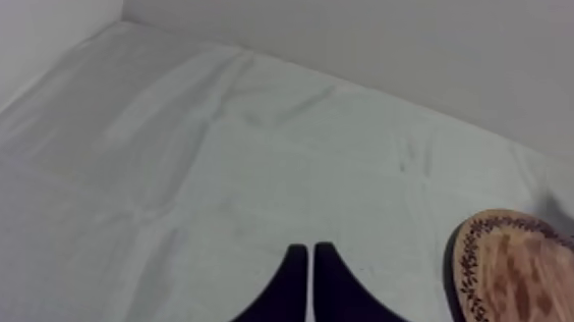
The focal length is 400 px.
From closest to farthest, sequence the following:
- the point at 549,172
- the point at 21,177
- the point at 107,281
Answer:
1. the point at 107,281
2. the point at 21,177
3. the point at 549,172

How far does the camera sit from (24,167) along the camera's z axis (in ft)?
1.154

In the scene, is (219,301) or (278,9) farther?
(278,9)

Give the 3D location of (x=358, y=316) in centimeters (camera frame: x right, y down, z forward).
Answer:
(1.4, 3.1, 7.4)

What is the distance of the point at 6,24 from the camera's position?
1.258 feet

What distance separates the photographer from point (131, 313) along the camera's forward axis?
0.267m

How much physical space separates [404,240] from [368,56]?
34.6cm

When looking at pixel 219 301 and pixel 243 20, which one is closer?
pixel 219 301

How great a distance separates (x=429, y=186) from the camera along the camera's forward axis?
463mm

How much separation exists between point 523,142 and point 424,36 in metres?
0.274

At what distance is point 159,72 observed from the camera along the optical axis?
1.743ft

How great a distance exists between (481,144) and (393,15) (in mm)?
251

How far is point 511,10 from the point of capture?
0.513 meters

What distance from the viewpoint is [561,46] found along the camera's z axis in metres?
0.515

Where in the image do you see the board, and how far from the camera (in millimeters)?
[540, 287], 341 millimeters

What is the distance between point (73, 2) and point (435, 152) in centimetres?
58.3

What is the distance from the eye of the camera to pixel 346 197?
0.417m

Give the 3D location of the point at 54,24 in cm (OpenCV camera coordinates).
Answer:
(-34.1, -19.9, 47.7)
